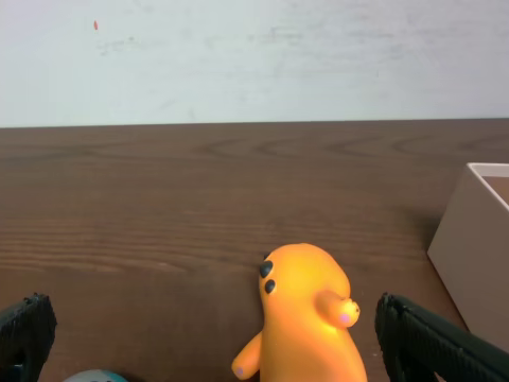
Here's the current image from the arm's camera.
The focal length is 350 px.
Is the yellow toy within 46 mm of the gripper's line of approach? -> no
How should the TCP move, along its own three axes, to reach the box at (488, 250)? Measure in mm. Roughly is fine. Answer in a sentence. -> Using the gripper's own axes, the move from the fingertips to the box at (488, 250) is 198 mm right, 73 mm down and 129 mm forward.
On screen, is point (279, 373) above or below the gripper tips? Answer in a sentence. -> Point (279, 373) appears below the gripper tips in the picture.
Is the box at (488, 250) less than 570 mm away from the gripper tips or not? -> yes
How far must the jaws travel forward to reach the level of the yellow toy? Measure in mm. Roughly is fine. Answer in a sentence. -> The remaining forward travel before the fingers are even with the yellow toy is 64 mm.
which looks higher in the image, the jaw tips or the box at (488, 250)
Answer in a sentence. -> In the image, the box at (488, 250) appears higher than the jaw tips.
